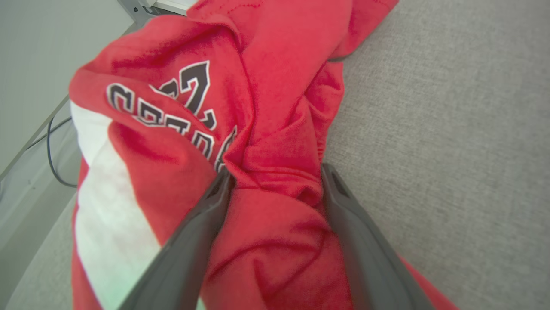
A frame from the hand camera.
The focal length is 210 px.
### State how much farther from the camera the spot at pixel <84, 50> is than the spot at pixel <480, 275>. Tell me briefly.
By about 47.2cm.

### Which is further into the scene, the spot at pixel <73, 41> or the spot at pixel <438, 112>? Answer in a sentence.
The spot at pixel <73, 41> is farther.

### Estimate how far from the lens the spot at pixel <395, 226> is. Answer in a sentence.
It's about 9.0cm away.

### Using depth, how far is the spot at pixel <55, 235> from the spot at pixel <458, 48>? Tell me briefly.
26.7cm

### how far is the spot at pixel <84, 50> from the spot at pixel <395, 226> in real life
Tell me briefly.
Around 82.1cm, point to point.

